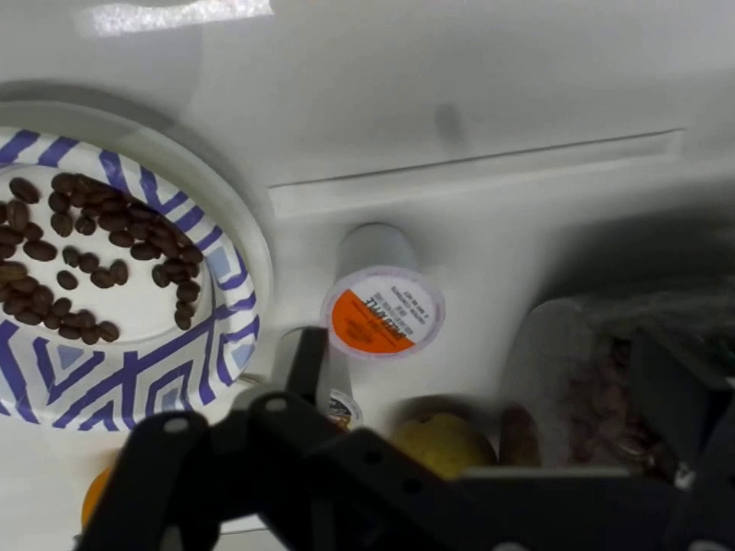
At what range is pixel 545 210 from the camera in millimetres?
250

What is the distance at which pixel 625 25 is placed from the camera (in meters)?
0.204

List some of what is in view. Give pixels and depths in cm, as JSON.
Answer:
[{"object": "orange-labelled pod", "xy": [384, 313], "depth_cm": 22.1}]

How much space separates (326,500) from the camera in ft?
0.309

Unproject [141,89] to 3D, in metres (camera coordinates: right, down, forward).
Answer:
(-0.084, -0.069, 0.209)

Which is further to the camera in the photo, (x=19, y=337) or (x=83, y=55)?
(x=19, y=337)

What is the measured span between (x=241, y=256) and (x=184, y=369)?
0.080 m

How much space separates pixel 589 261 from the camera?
26.8cm

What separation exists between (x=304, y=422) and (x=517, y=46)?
6.47 inches

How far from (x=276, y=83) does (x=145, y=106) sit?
0.050 meters

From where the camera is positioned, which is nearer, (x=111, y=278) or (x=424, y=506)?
(x=424, y=506)

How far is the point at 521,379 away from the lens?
267 millimetres

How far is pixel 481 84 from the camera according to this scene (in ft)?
0.705

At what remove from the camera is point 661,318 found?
0.204 m

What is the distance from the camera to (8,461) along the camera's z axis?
33.1 centimetres

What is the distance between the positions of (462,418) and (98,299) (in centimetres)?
19.7

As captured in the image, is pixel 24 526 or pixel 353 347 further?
pixel 24 526

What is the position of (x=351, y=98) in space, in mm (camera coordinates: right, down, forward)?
(-6, -68, 215)
